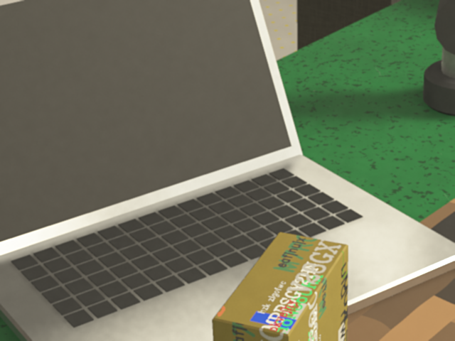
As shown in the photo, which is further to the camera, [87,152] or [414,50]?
[414,50]

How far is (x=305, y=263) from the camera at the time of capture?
533 millimetres

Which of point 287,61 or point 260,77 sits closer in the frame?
point 260,77

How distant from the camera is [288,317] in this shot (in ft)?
1.62

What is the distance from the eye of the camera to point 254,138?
0.98m

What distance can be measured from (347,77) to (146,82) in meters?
0.34

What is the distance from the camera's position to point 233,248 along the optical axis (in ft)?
2.82

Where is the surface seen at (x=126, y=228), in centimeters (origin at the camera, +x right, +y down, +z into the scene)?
(-8.2, 4.7, 89.4)

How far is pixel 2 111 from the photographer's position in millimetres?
875

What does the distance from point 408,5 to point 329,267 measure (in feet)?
3.09

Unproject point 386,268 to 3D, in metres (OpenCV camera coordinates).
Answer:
(0.120, 0.074, 0.825)

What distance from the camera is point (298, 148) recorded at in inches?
39.59

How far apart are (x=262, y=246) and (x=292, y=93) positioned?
0.34 meters

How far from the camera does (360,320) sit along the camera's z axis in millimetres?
787

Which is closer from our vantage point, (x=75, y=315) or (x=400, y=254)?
(x=75, y=315)

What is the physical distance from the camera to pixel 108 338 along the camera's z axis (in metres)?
0.76

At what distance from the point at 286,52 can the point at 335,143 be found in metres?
2.16
